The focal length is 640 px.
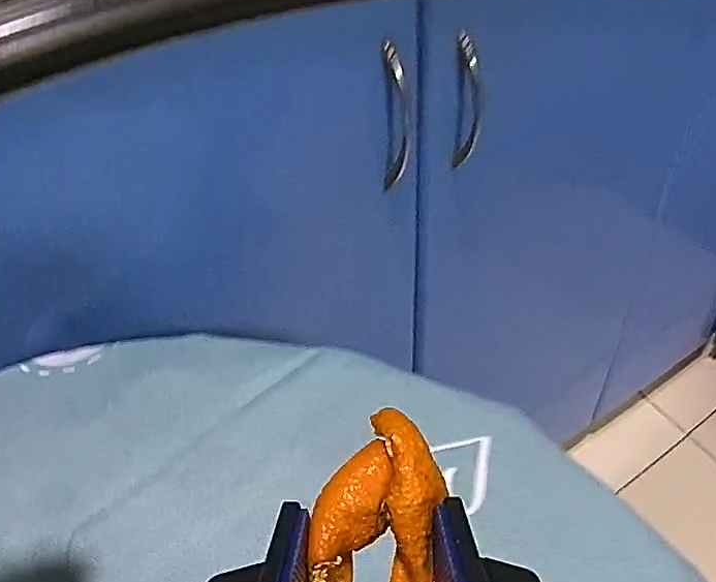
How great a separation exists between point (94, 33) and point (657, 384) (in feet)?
3.577

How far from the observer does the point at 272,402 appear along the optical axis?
31.9cm

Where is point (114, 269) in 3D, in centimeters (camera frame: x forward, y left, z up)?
(37.9, 15.3, 1.6)

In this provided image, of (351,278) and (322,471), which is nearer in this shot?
(322,471)

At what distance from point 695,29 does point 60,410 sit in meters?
0.678

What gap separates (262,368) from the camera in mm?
340

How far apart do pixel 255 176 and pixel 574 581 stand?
0.988 ft

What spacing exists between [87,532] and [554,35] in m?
0.479

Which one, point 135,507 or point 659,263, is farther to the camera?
point 659,263

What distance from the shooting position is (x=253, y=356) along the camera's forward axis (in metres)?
0.347

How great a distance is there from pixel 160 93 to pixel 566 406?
740mm

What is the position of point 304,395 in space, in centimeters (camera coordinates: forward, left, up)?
(32.3, 2.8, -5.3)

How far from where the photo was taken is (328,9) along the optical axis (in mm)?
365

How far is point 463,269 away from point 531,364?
0.234m

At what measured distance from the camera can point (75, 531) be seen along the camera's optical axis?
0.257 m

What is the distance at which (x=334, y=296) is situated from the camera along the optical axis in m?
0.500

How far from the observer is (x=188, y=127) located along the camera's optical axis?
1.176 ft

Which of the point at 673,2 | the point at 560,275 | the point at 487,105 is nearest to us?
the point at 487,105

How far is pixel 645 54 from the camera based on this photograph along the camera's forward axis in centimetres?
55.0

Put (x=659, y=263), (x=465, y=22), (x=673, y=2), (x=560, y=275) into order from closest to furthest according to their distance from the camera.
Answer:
(x=465, y=22) < (x=673, y=2) < (x=560, y=275) < (x=659, y=263)

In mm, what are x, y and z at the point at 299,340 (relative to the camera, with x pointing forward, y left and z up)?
(503, 47, -39)

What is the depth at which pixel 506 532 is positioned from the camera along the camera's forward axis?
25.2 cm

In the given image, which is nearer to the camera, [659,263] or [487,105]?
[487,105]
